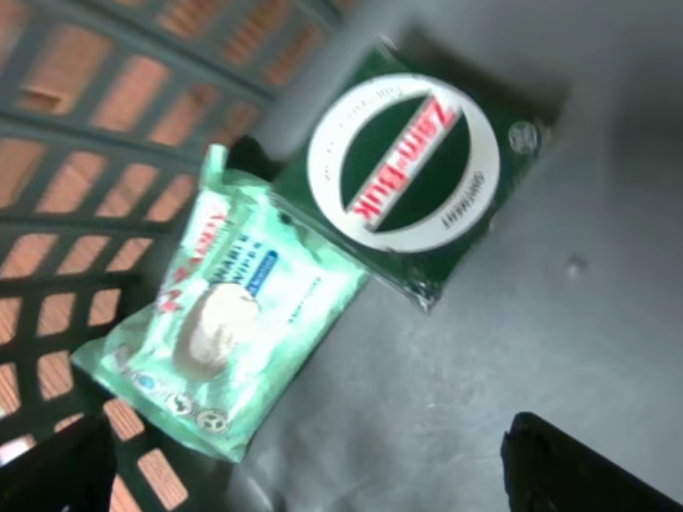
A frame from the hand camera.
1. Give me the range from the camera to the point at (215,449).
21.0 cm
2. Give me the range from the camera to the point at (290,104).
19.5 cm
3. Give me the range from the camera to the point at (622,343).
17.1 cm
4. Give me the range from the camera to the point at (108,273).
20.8 cm
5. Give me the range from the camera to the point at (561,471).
7.6 cm
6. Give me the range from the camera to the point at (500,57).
17.9 cm
